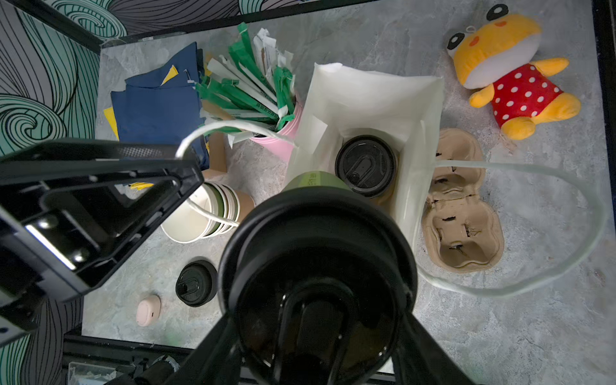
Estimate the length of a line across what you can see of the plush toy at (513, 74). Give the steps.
Physical size ≈ 17.8 cm
Endpoints: (480, 28), (547, 121)
Size in the image = √((547 - 480)² + (121 - 28)²) = 115 px
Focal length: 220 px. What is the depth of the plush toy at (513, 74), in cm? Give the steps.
Distance = focal length × physical size / size in the image = 220 × 17.8 / 115 = 34.1 cm
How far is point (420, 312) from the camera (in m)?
0.40
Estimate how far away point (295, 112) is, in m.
0.32
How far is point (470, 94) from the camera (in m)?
0.41
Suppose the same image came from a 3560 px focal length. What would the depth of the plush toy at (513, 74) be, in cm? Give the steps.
Distance = focal length × physical size / size in the image = 3560 × 17.8 / 115 = 551.0 cm
